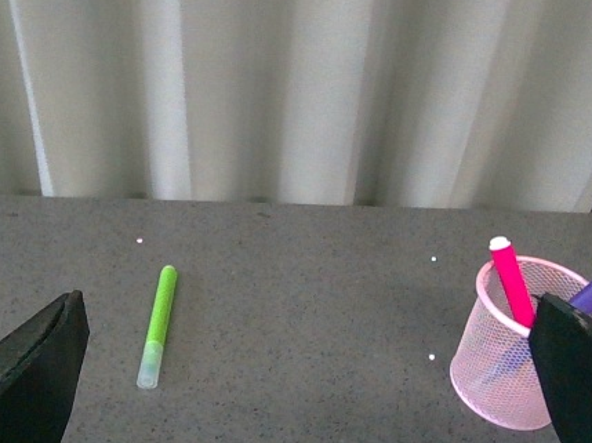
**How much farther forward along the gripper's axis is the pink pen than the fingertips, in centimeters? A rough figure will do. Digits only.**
21

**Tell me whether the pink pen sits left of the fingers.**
no

